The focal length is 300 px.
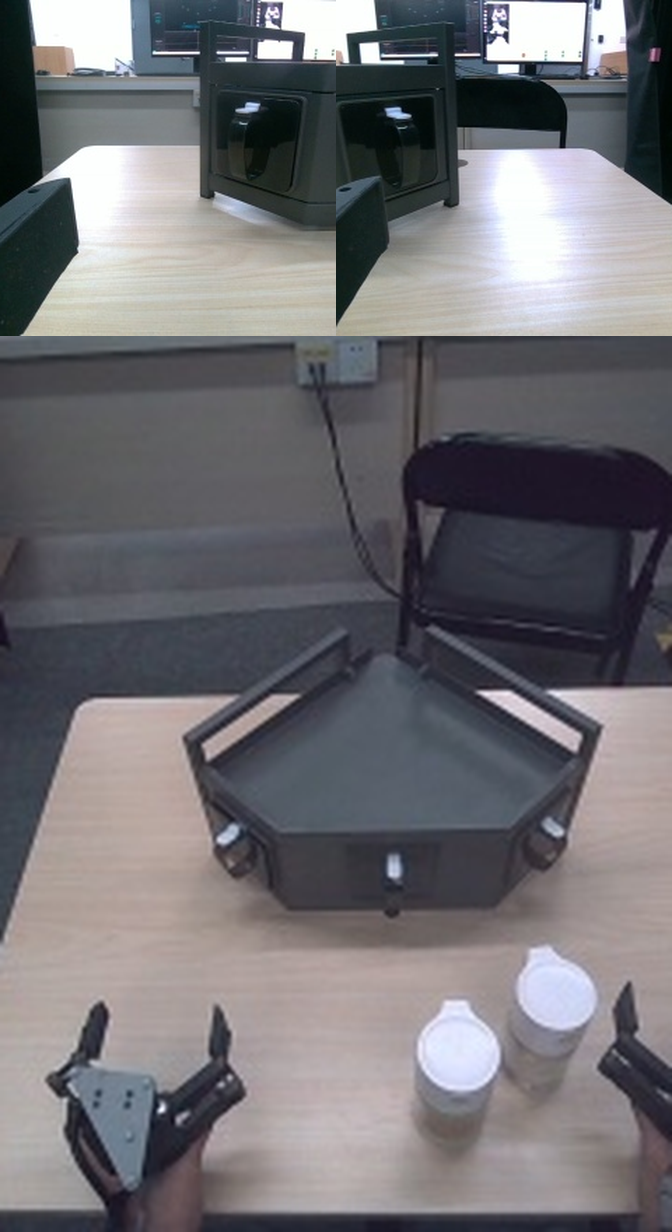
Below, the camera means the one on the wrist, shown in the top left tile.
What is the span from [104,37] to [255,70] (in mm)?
3813

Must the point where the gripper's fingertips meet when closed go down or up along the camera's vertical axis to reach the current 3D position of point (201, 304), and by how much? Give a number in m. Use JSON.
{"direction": "down", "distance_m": 0.068}

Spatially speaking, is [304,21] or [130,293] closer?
[130,293]

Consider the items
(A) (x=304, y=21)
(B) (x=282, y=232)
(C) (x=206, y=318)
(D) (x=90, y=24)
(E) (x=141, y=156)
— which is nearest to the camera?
(C) (x=206, y=318)

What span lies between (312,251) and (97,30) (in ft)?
13.00

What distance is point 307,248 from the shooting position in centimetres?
22.1

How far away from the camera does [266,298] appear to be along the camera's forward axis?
169mm

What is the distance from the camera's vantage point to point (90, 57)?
3833 mm

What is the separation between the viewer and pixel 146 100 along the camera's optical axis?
158.9 centimetres

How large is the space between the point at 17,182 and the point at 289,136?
137.0cm

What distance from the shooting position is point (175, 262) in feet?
0.69

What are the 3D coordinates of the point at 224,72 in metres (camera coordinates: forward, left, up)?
(0.257, -0.049, 0.082)

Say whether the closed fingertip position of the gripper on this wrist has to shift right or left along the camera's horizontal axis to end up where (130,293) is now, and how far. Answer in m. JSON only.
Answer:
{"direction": "left", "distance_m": 0.040}

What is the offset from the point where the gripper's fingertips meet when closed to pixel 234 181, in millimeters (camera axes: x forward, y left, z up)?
(166, -43, -5)

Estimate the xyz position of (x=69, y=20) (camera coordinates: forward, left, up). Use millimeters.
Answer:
(3804, 1195, 1802)

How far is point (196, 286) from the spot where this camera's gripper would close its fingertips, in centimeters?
9.5

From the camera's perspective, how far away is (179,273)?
0.20m

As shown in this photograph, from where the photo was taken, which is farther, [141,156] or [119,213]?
[141,156]

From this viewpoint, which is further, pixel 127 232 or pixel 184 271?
pixel 127 232

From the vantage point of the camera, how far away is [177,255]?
0.22m

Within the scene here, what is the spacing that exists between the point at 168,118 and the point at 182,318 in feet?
4.91

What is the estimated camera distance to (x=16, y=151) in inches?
52.78

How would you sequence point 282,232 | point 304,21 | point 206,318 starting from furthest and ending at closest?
point 304,21, point 282,232, point 206,318

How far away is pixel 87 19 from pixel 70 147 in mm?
2651

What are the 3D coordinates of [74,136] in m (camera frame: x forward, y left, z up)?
(1.651, 0.488, 0.166)

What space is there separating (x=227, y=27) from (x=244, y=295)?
227mm

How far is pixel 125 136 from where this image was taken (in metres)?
1.65
